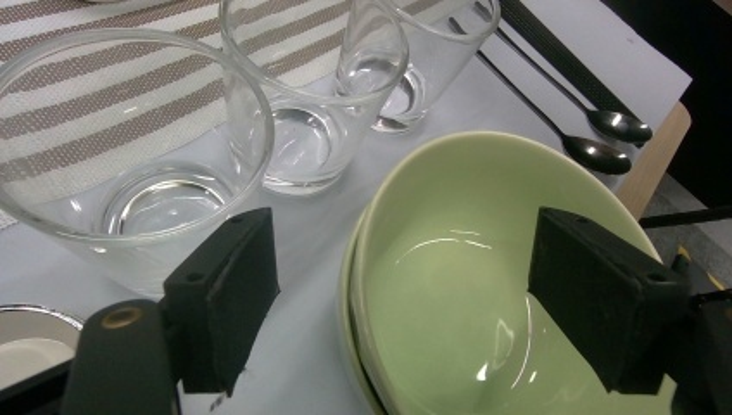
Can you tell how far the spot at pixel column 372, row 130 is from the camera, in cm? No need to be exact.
I'd estimate 24 centimeters.

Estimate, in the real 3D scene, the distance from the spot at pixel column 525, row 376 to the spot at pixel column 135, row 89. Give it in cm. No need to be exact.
The distance is about 20 centimeters.

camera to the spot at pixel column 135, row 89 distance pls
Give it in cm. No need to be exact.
Somewhere near 14 centimeters.

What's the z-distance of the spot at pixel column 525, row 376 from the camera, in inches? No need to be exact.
The spot at pixel column 525, row 376 sits about 6 inches away.

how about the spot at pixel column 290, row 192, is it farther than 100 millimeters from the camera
yes

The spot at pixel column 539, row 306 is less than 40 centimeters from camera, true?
yes

